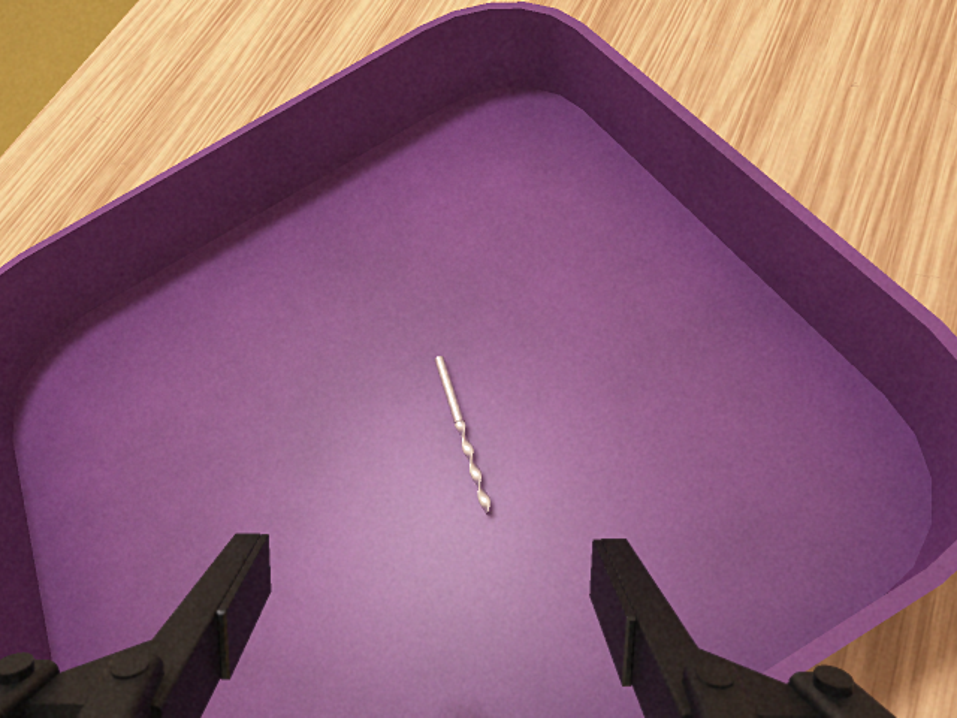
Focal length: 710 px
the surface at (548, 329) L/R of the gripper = right
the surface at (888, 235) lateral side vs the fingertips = right
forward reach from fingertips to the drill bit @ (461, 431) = 10.1 cm
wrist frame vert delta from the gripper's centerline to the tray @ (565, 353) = up 1.9 cm
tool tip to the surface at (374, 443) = 11.1 cm
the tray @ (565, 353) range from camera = 24.5 cm
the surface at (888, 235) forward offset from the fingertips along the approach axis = 11.9 cm
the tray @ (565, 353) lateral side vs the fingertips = right
